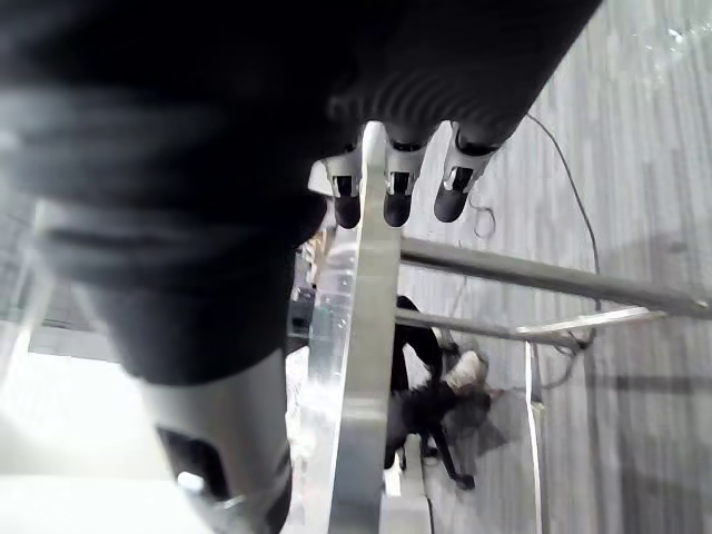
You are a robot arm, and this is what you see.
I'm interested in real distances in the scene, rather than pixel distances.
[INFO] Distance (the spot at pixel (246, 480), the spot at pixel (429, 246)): 448 millimeters
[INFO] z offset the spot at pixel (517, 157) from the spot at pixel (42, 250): 1145 millimeters
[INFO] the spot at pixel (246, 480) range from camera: 90 millimeters
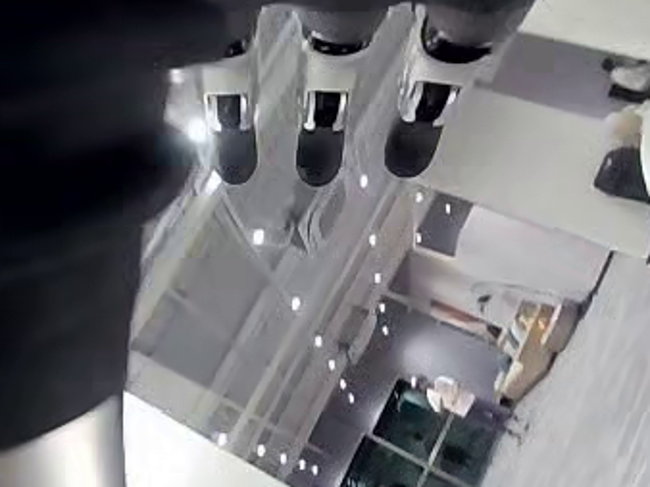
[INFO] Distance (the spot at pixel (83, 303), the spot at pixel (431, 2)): 63 millimeters
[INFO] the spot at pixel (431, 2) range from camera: 87 millimeters
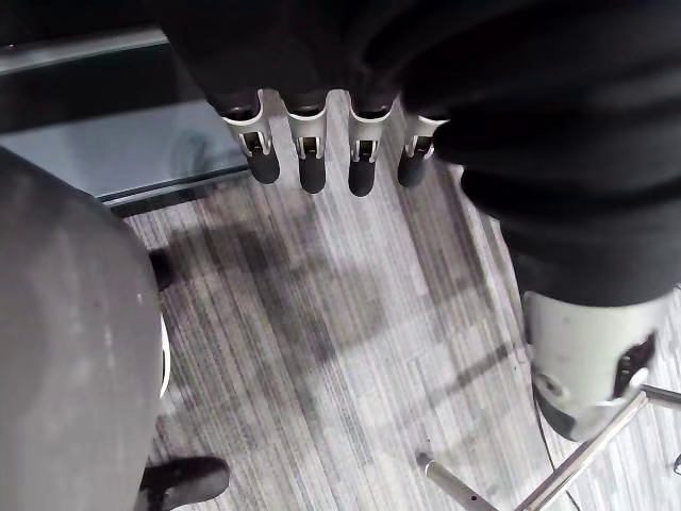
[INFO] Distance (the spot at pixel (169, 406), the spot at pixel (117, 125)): 427 millimeters
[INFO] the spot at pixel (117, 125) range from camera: 394 millimeters
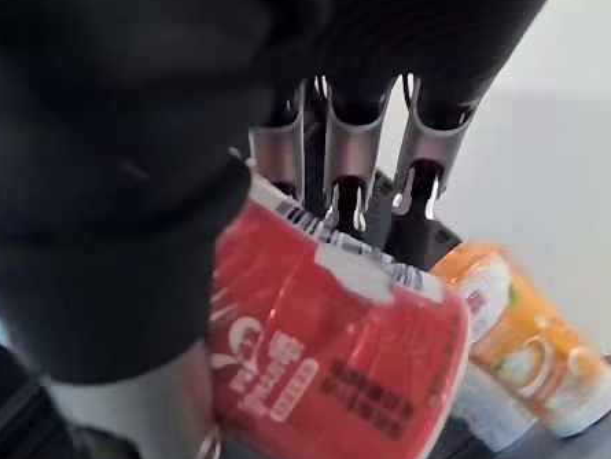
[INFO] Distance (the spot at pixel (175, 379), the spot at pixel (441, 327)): 57 millimeters
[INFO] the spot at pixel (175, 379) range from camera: 68 millimeters
